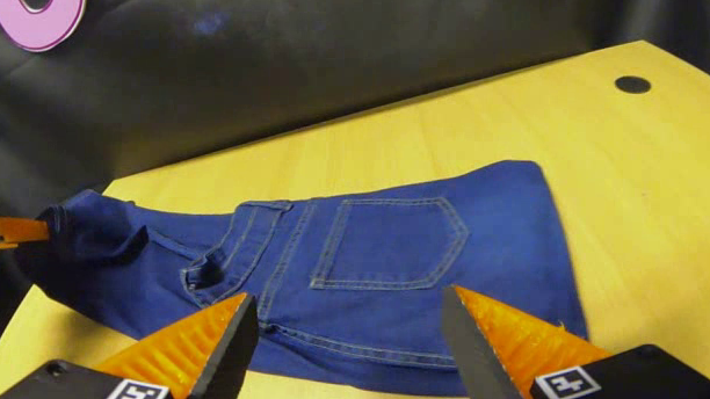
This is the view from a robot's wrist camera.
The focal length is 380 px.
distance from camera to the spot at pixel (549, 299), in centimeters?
roughly 23 cm
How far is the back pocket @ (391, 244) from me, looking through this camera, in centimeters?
roughly 32 cm
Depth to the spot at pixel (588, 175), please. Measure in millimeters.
roughly 337 mm
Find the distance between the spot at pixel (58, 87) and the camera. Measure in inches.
roughly 21 in
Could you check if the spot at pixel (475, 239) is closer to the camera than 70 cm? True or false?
true
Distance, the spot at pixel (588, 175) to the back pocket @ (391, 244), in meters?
roughly 0.22 m
